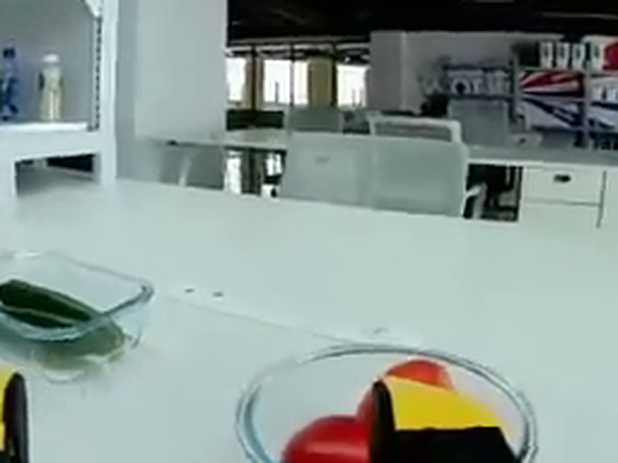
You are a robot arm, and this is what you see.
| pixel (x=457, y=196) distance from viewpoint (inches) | 45 |
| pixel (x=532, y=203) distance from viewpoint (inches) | 85 |
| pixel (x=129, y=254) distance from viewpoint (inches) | 30 |
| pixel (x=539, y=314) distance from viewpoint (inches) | 24 |
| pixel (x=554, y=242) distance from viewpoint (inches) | 36 |
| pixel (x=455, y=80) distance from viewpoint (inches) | 232 |
